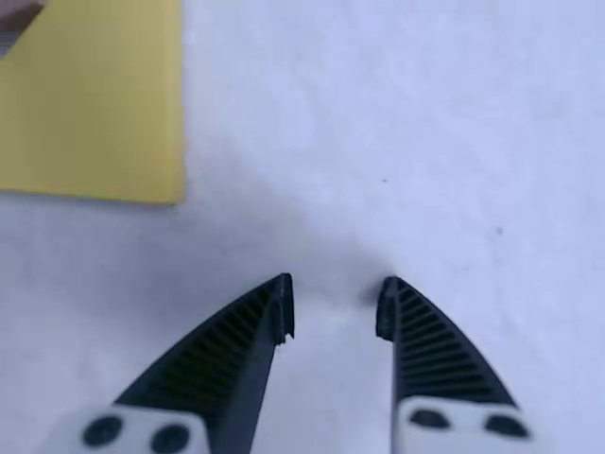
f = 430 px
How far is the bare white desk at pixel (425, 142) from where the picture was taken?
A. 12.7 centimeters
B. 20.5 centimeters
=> A.
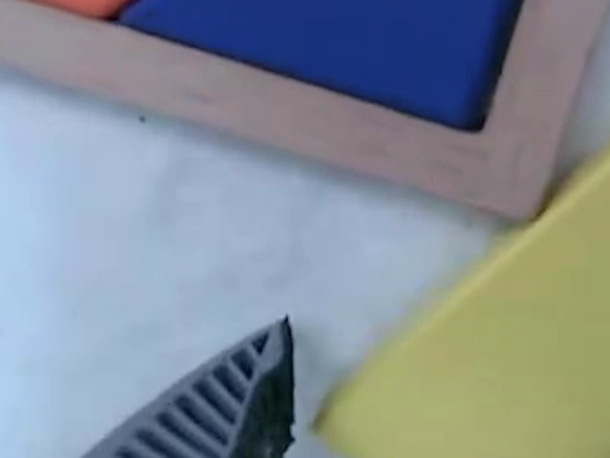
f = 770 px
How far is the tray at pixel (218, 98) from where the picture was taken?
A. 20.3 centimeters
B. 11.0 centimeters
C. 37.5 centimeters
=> B.
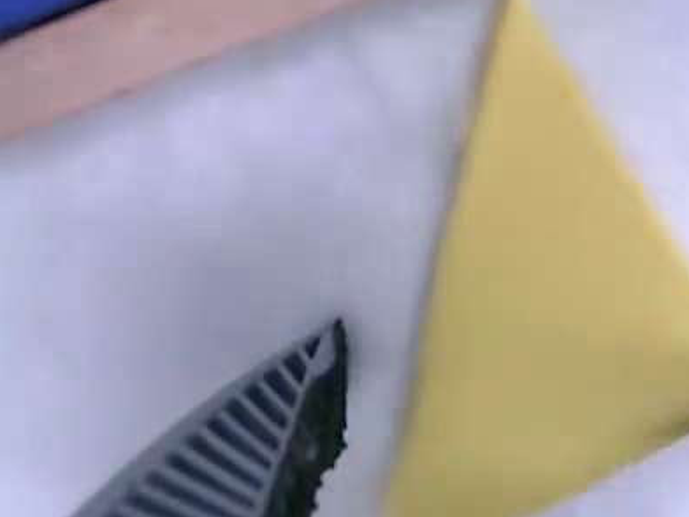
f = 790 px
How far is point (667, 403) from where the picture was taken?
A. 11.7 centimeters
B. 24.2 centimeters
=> A.
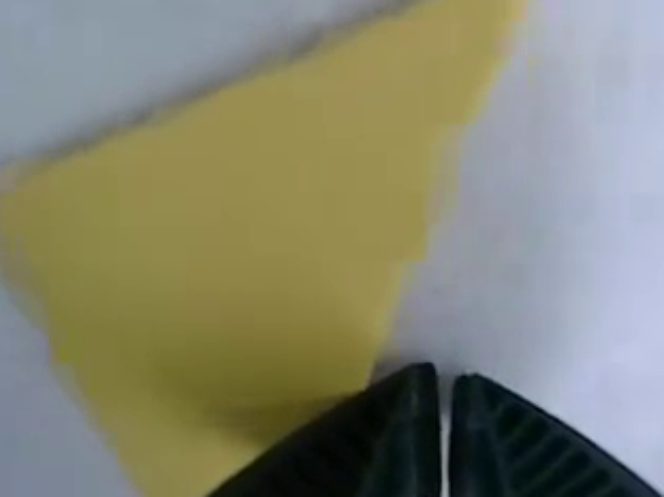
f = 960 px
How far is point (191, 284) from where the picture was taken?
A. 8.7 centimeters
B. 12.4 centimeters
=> B.
